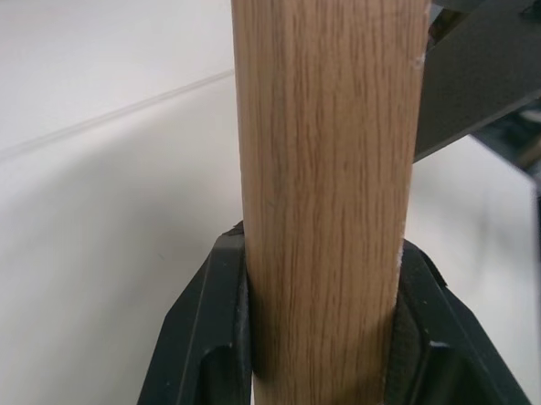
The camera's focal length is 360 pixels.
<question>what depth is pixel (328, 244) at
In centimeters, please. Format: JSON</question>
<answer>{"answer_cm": 6.4}</answer>
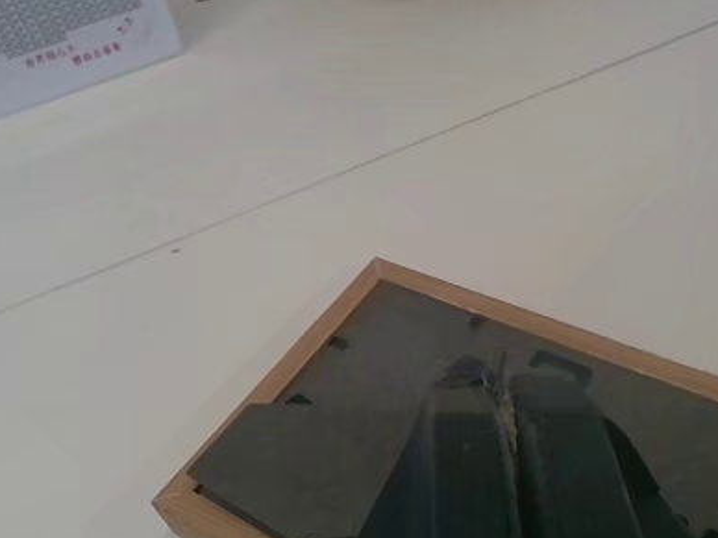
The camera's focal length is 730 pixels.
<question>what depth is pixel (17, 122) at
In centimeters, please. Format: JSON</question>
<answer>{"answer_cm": 47.3}</answer>
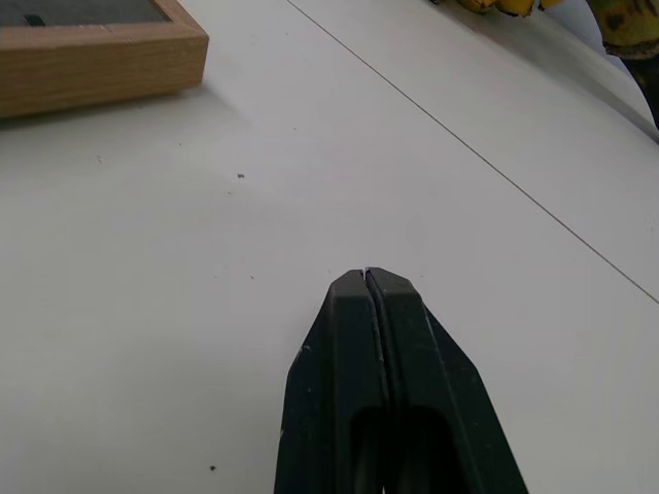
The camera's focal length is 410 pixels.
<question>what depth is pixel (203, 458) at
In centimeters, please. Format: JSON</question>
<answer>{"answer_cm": 9.3}</answer>
